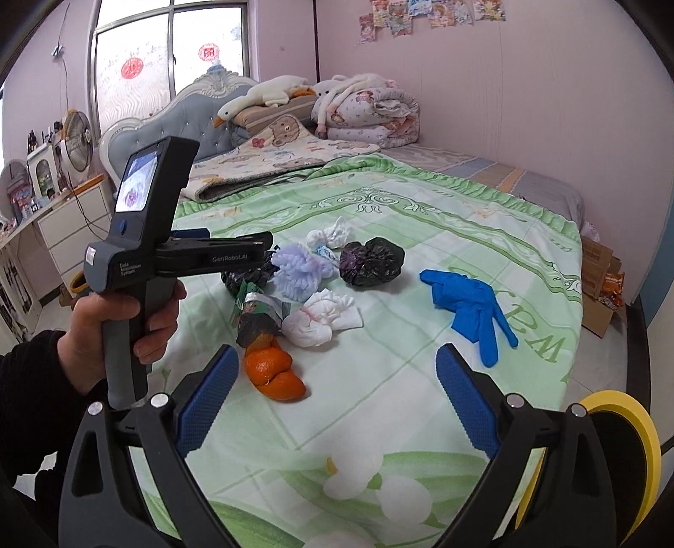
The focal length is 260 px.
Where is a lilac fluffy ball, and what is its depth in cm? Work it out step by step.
Position in the image: (300, 272)
Edges: (278, 288), (312, 255)
Apparent size = sqrt((312 - 278)**2 + (288 - 255)**2) = 47 px
True size ~ 6.1 cm
Depth = focal length * true size / apparent size = 260 * 6.1 / 47 = 33.7 cm
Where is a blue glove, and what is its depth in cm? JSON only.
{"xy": [457, 294], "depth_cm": 28.0}
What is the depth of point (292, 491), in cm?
13.7
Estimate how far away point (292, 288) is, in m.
0.318
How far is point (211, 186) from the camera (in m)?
0.716
